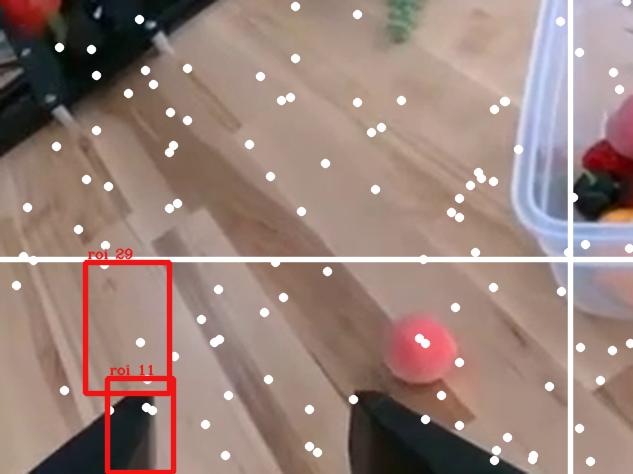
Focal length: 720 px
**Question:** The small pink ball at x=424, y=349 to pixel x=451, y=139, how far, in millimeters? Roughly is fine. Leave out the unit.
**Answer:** 156

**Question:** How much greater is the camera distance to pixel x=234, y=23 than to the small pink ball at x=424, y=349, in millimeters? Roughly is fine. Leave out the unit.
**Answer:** 281

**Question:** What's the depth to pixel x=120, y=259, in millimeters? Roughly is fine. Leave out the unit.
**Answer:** 482

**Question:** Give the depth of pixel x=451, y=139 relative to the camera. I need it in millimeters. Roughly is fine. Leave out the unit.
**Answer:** 448

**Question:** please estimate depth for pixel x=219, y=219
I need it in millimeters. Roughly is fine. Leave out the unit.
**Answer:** 473

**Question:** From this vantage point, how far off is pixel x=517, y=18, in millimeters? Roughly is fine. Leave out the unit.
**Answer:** 497

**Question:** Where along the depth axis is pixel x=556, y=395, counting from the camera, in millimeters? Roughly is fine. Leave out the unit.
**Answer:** 329

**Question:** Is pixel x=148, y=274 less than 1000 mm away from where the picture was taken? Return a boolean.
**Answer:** true

